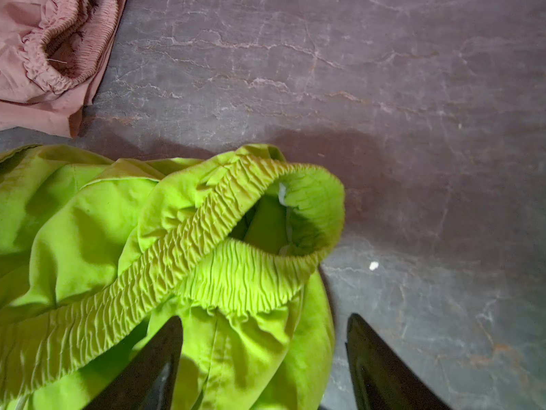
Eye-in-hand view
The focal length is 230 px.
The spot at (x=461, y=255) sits 0.186 metres from the camera.
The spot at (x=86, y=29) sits 0.265 metres from the camera.
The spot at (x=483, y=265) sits 0.183 metres from the camera.
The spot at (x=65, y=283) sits 0.158 metres from the camera.
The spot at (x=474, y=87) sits 0.201 metres from the camera.
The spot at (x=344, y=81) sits 0.220 metres from the camera.
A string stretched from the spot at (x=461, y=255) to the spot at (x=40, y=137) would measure 0.464 metres.
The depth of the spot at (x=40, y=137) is 0.275 metres.
